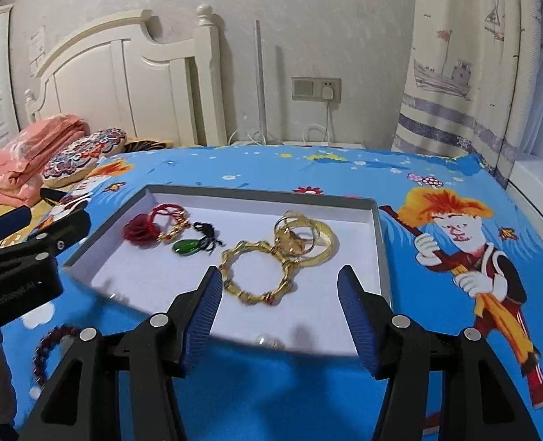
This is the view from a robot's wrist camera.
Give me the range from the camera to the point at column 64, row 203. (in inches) About 13.8 in
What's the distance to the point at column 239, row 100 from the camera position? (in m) About 0.873 m
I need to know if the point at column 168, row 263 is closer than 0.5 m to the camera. Yes
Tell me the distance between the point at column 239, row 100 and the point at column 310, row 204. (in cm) About 76.2 cm
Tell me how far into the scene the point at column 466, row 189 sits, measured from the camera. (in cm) About 31.7 cm
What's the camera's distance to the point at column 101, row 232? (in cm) About 24.0 cm
